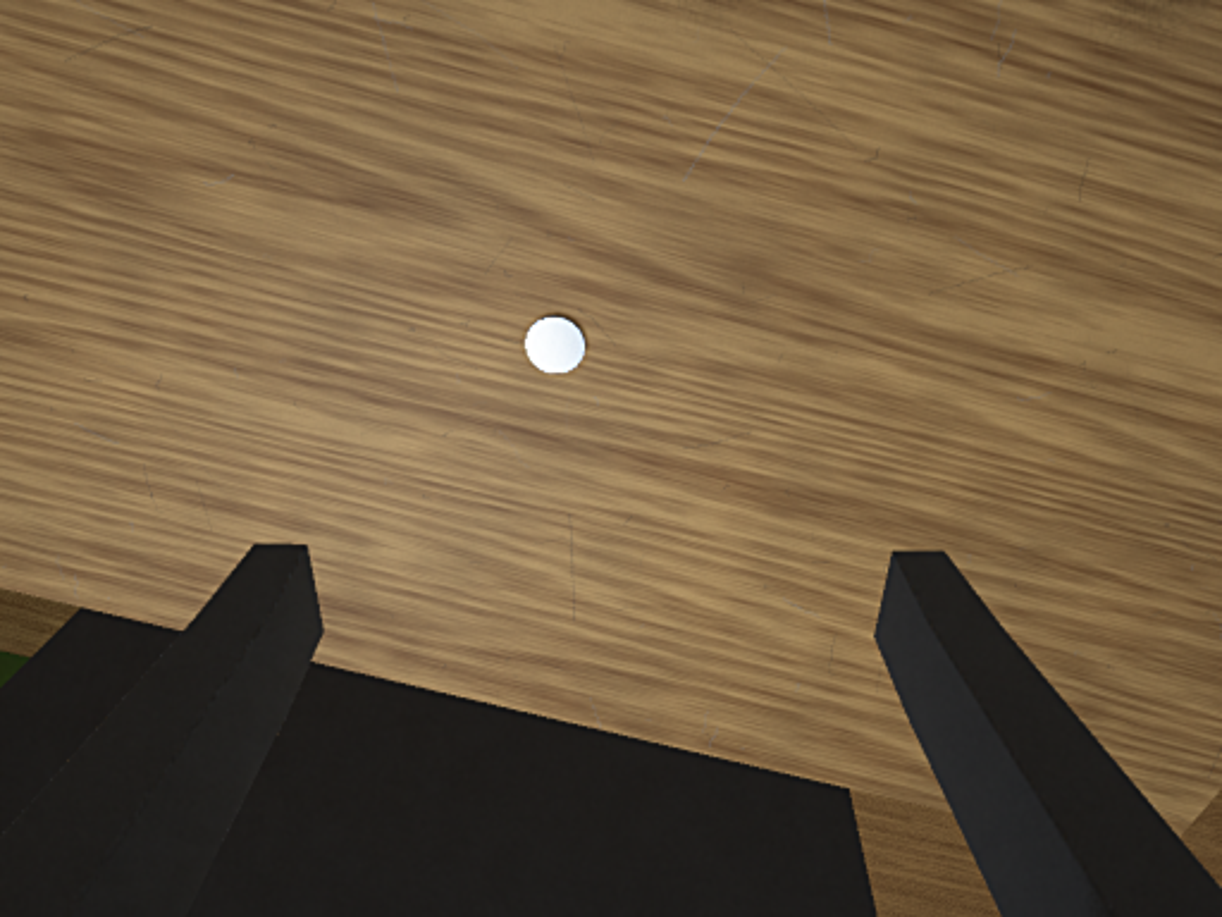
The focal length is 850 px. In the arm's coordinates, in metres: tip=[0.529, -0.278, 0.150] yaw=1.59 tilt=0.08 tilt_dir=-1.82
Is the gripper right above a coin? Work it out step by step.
Coin: at (554, 345)
Where the gripper would land: (639, 296)
Gap right in the image ≈ -0.033 m
Gap up in the image ≈ -0.020 m
Image right, in the arm's axes = (cos(yaw), sin(yaw)) = (cos(1.59), sin(1.59)) = (-0.019, 1.000)
Image up, in the arm's axes = (-sin(yaw), cos(yaw)) = (-1.000, -0.019)
Move = gap right · image right + gap up · image up = -0.033 · (-0.019, 1.000) + (-0.020) · (-1.000, -0.019) = (0.021, -0.033) m
Target = tip + move = (0.529, -0.278) + (0.021, -0.033) = (0.550, -0.311) m
Length of the move = √(0.021² + (-0.033)²) = 0.039 m
Lined up (within 0.02 m)? 0.039 ≥ 0.02, so no
